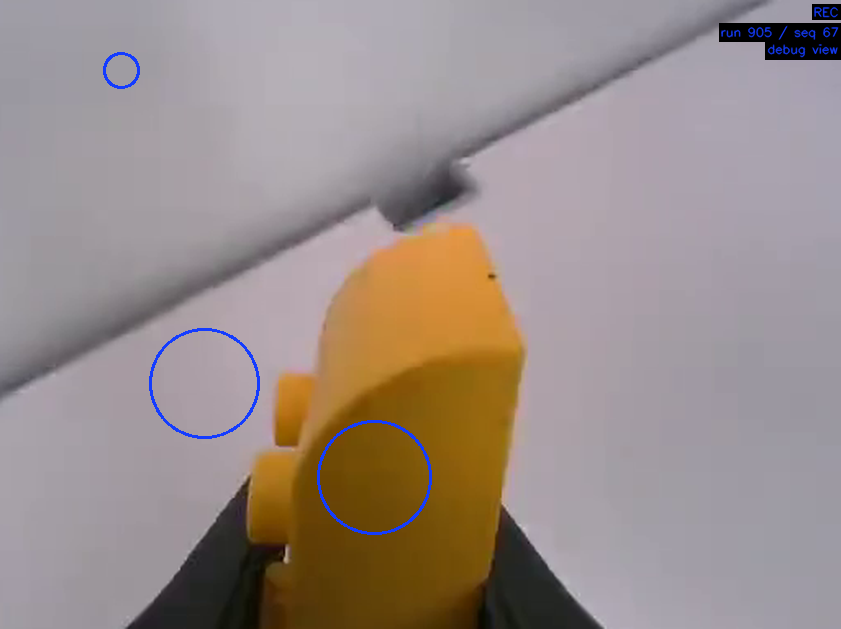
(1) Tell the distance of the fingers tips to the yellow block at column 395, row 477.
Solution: Approximately 39 mm.
